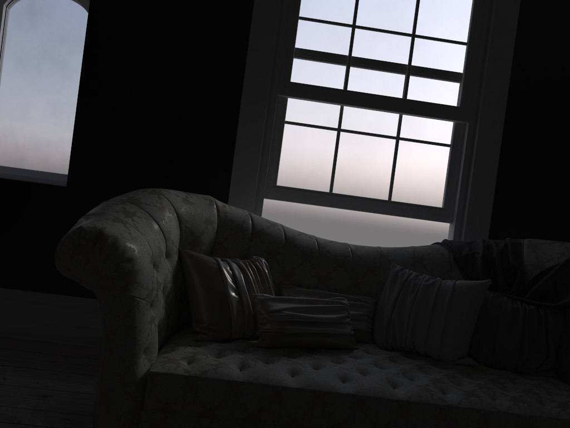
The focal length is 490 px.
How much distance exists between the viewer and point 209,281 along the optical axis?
7.86 ft

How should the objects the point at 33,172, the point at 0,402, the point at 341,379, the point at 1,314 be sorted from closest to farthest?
the point at 341,379
the point at 0,402
the point at 1,314
the point at 33,172

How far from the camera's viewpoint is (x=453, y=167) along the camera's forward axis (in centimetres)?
353

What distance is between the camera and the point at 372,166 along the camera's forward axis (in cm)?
353

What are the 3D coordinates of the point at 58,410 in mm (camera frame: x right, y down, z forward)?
(-1094, 899, 2381)

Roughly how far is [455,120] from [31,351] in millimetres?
3242

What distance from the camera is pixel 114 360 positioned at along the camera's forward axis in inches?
72.4

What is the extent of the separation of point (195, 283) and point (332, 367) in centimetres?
77

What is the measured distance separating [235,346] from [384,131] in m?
1.99

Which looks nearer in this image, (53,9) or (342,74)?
(342,74)

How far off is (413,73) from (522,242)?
4.56 ft

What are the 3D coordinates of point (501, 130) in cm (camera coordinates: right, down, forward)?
(152, -66, 347)

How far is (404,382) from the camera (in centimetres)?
206

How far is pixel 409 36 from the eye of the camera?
11.4ft

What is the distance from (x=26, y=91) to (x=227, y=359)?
2876 millimetres

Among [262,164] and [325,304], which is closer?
[325,304]

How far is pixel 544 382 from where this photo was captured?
234cm

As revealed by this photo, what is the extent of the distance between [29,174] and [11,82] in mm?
712

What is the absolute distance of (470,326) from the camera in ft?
8.22

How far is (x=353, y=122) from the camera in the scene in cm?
352

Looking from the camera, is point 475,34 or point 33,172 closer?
point 475,34

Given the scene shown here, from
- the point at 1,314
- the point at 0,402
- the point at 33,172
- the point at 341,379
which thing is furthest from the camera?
the point at 33,172

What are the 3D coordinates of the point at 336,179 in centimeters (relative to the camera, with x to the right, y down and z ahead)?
(37, -32, 352)
